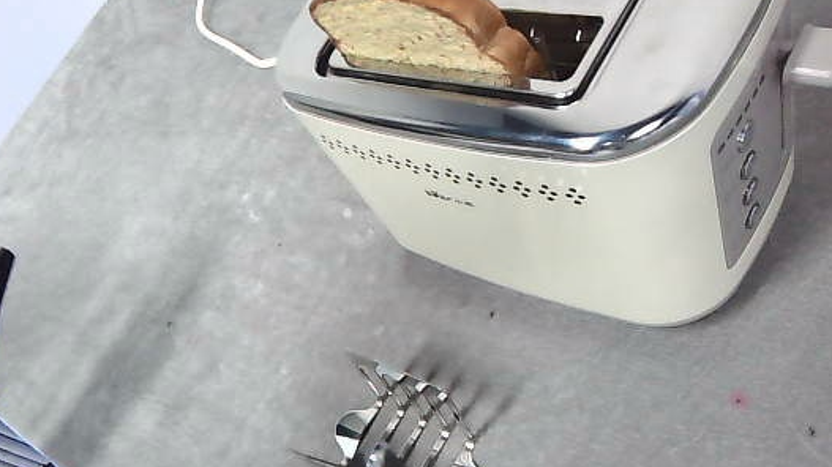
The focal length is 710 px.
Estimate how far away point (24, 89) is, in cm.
142.4
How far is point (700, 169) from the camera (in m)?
0.302
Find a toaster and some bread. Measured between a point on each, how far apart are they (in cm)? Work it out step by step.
Toaster: at (616, 185), depth ≈ 30.0 cm
Bread: at (401, 18), depth ≈ 31.8 cm
Difference across the image ≈ 11.9 cm
Depth difference = 31.8 - 30.0 = 1.8 cm
Straight-line distance = √(difference across the image² + depth difference²) = √(11.9² + 1.8²) = 12.0 cm
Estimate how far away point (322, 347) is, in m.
0.537
